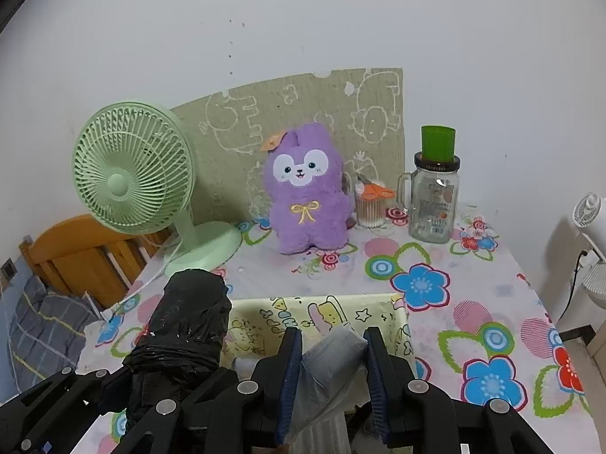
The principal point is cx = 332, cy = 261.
Input: Estimate the offset from the camera to the green fan in mm, expressed along x right, y forward, z up.
Output: (-258, 268, 131)
Input: Determine the 3D coordinates of the purple plush bunny in the camera frame, defined as x right, y forward, z up, and express them in mm.
Output: (-33, 412, 90)
